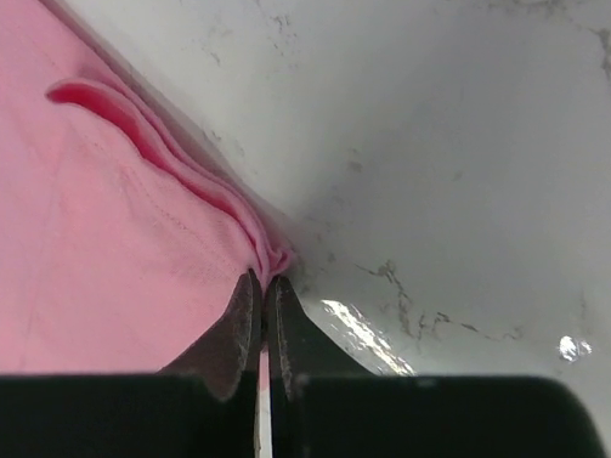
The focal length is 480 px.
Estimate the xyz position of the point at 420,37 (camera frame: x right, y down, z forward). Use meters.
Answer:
(0.025, -0.041, 0.102)

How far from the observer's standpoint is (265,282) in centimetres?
13.8

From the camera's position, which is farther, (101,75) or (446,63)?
(101,75)

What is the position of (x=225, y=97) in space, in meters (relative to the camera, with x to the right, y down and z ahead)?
(-0.023, -0.037, 0.134)

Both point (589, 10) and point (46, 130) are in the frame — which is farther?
point (46, 130)

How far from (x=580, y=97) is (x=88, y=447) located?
3.95 inches

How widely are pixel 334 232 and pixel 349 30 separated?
0.174ft

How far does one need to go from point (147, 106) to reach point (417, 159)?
0.286ft

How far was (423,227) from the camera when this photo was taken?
121 mm

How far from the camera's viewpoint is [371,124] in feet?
0.381

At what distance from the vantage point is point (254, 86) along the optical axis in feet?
0.418

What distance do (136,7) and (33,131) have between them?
0.266 ft

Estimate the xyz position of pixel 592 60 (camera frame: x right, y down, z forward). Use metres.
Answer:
(0.053, -0.031, 0.090)

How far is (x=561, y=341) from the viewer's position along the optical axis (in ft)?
0.380

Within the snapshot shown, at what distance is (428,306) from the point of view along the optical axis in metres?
0.130

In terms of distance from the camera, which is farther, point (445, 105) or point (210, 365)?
point (445, 105)

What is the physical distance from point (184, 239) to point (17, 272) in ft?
0.465

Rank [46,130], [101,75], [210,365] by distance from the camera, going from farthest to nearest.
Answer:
1. [46,130]
2. [101,75]
3. [210,365]

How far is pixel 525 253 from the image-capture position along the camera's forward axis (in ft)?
0.365

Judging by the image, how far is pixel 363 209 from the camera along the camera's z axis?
0.127 m

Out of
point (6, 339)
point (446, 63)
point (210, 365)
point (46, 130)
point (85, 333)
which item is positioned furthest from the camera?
point (6, 339)

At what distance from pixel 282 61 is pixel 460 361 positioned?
9.3 centimetres

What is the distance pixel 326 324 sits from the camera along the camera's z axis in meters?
0.151
